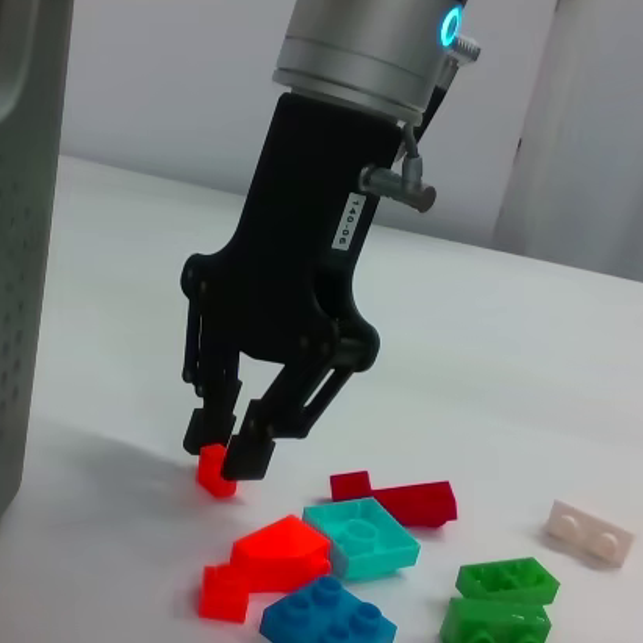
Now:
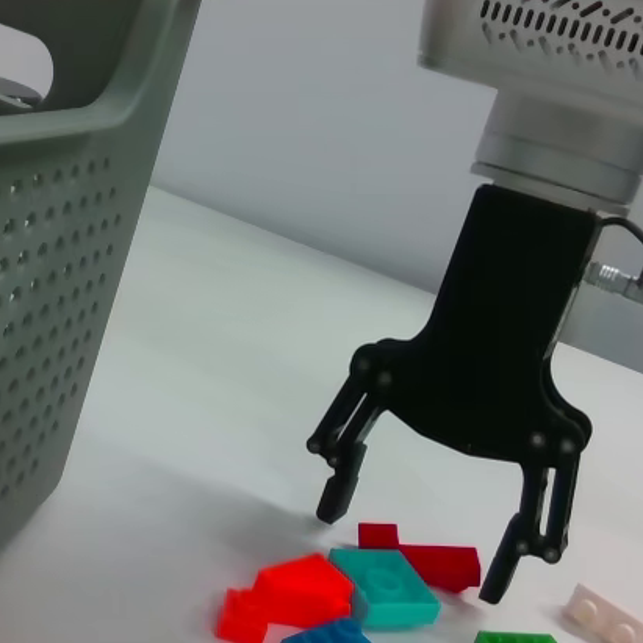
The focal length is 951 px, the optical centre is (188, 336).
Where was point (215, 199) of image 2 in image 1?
[151, 165]
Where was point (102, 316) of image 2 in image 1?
[31, 315]
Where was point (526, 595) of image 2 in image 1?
[504, 519]
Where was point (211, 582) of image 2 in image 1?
[188, 563]
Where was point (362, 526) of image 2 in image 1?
[333, 478]
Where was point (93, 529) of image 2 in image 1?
[61, 528]
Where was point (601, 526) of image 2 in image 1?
[572, 436]
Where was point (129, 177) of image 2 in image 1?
[31, 169]
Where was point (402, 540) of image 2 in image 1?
[375, 485]
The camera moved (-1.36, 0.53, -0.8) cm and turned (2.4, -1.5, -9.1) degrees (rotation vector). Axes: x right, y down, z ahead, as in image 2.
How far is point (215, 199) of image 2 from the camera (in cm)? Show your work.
Match in image 1: (151, 165)
Lens distortion: small
With the camera's turn undone = (151, 165) rotated by (-2.4, 1.5, 9.1) degrees = (200, 204)
Disparity in x = 200 - 215 = -15 px
Pixels from centre = 200 - 188 = 12 px
Depth = (focal length * move right - pixels from centre * move ahead) / disparity = (951 * (-1.36) - 12 * (-0.8)) / (-15) = (-1293.36 - (-9.6)) / (-15) = -1283.76 / (-15) = 85.6 cm
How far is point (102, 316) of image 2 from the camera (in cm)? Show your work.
Match in image 1: (31, 315)
Lens distortion: small
With the camera's turn undone = (31, 315) rotated by (-2.4, 1.5, 9.1) degrees = (59, 332)
Disparity in x = 59 - 102 = -43 px
Pixels from centre = 59 - 188 = -129 px
Depth = (focal length * move right - pixels from centre * move ahead) / disparity = (951 * (-1.36) - (-129) * (-0.8)) / (-43) = (-1293.36 - 103.2) / (-43) = -1396.56 / (-43) = 32.5 cm
